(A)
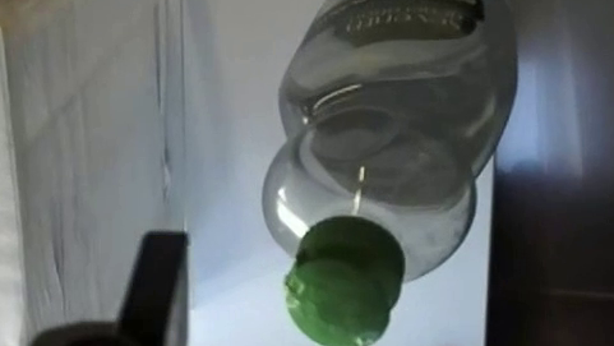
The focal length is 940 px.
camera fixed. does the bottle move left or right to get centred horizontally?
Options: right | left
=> left
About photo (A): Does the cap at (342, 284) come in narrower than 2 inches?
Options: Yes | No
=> Yes
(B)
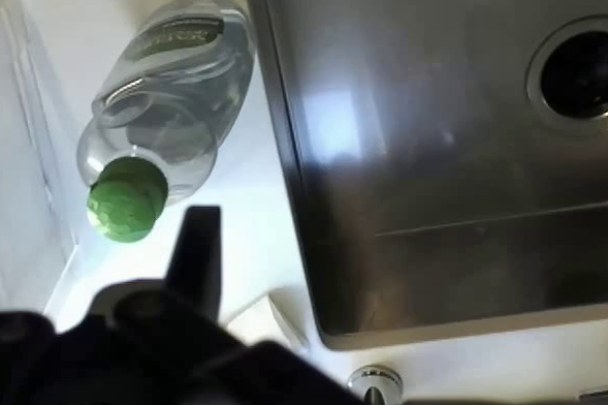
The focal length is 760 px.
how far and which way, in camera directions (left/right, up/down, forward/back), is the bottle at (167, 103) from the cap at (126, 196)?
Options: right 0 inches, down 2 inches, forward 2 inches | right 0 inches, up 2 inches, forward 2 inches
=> right 0 inches, up 2 inches, forward 2 inches
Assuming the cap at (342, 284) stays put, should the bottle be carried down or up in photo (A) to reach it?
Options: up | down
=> down
